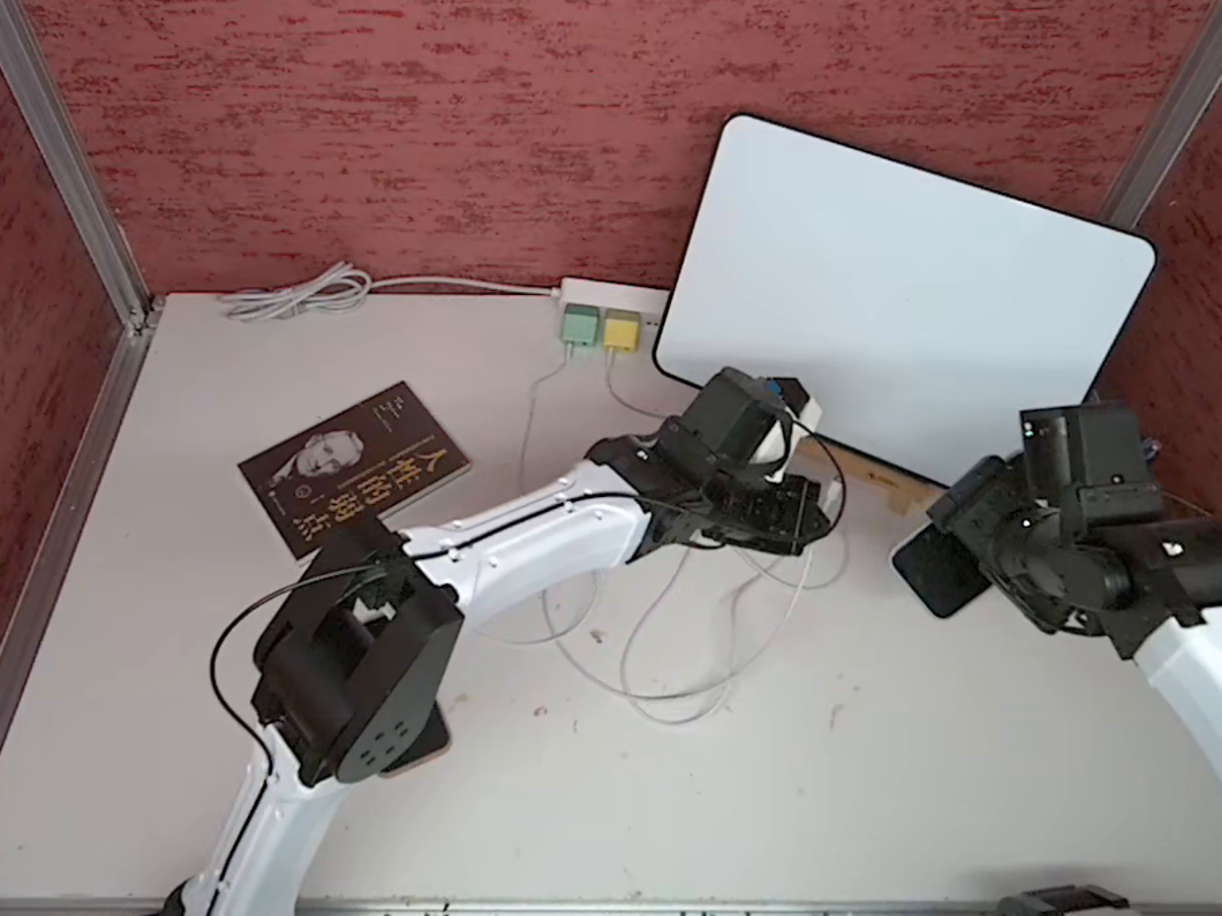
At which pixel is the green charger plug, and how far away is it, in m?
(580, 322), 1.182 m
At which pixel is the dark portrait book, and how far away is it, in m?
(391, 431), 1.089 m
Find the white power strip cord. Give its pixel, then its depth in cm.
(334, 288), 121.7 cm
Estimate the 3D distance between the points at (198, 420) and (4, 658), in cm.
30.6
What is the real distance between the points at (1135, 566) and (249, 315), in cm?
97.1
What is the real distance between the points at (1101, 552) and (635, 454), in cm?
29.5
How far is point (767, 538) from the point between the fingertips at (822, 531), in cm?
10.4
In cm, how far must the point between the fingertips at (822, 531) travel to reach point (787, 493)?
10.5
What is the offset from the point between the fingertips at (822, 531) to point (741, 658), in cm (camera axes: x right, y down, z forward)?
-6.2, 12.9, 5.6
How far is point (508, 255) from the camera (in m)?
1.213
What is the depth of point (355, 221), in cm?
117.6
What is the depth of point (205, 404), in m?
1.121
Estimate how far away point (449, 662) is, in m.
0.526
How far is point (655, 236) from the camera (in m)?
1.195
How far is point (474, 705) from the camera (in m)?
0.902
